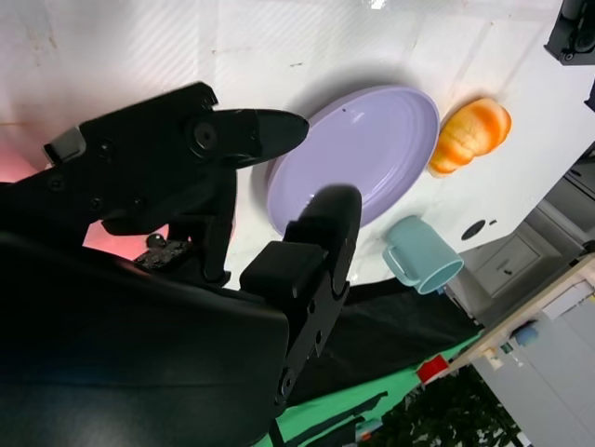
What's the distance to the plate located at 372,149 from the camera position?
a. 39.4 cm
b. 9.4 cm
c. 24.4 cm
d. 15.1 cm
a.
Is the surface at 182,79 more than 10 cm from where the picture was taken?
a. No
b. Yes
b.
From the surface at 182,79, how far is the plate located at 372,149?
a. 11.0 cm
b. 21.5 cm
b.
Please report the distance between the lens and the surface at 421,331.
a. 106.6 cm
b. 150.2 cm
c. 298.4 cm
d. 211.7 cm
a.
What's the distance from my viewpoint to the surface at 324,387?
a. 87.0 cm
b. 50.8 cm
a.
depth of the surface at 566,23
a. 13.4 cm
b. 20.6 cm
b.
